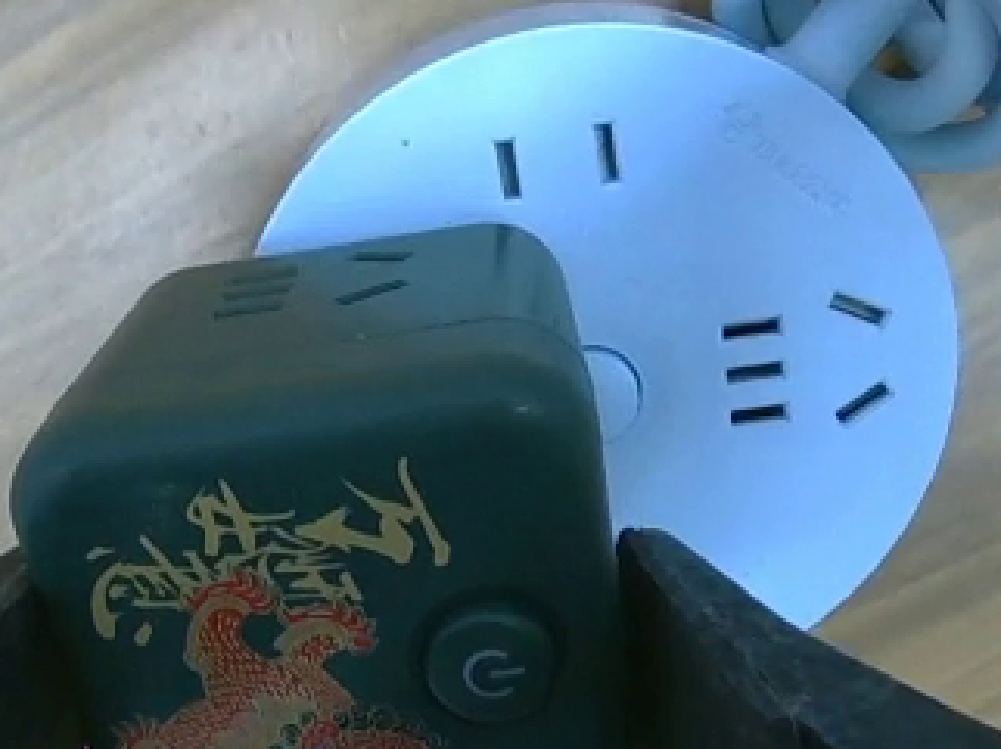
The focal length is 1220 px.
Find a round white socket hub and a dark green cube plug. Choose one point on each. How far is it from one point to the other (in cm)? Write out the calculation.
Round white socket hub: at (775, 368), depth ≈ 16.5 cm
Dark green cube plug: at (324, 554), depth ≈ 11.2 cm
Offset across the image ≈ 6.1 cm
Depth offset = 16.5 − 11.2 = 5.3 cm
Straight-line distance = √(offset across the image² + depth offset²) = √(6.1² + 5.3²) = 8.1 cm
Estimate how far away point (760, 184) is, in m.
0.157
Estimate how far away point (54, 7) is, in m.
0.186
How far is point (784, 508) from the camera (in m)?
0.172
